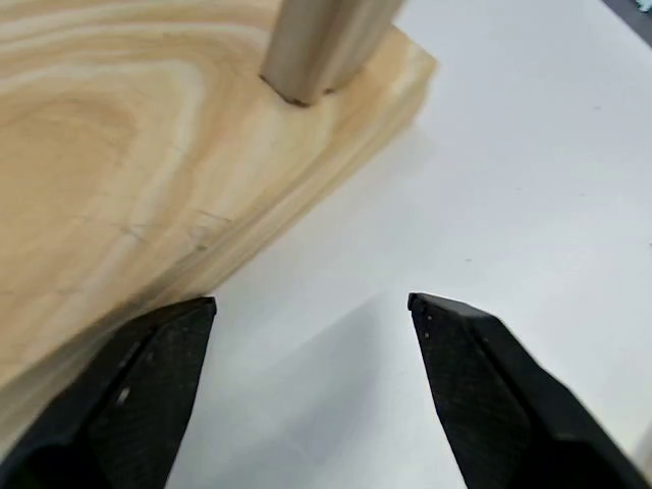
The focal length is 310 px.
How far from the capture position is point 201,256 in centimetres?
8.5

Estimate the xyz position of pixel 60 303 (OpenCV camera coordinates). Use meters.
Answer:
(-0.059, 0.007, 0.070)

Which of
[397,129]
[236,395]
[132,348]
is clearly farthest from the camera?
[397,129]

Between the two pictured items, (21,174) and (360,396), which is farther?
(360,396)

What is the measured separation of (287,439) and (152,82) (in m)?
0.120

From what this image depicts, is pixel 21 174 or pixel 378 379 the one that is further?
pixel 378 379

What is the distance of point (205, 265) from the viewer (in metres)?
0.091

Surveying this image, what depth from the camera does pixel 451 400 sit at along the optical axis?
0.075 metres

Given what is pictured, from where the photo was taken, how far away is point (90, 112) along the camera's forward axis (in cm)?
8.9

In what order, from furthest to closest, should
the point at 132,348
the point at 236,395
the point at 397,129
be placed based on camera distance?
the point at 397,129
the point at 236,395
the point at 132,348

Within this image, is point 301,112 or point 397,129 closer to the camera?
point 301,112

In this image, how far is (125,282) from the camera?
7.5 centimetres

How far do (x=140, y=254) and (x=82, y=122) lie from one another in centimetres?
4.5

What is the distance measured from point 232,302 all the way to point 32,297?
2.07 inches

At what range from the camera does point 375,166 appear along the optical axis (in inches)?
5.61

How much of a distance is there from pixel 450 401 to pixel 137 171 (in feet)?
0.333

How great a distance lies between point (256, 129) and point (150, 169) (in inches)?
1.35

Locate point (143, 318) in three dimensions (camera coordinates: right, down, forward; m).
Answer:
(-0.040, 0.010, 0.070)

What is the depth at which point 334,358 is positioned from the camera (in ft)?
0.361

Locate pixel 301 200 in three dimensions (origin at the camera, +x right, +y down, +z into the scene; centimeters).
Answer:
(-0.7, -2.6, 11.2)

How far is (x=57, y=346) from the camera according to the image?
6.9cm

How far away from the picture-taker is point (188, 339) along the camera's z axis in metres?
0.076

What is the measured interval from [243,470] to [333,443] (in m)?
0.028
